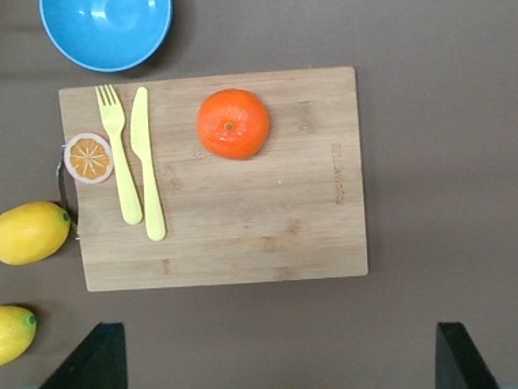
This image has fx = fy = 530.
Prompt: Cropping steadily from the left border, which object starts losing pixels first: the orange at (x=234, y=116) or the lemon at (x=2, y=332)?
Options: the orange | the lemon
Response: the lemon

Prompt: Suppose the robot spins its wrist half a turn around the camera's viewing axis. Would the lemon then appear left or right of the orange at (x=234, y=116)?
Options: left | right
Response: right

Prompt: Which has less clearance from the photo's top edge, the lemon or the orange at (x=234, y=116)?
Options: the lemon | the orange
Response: the orange

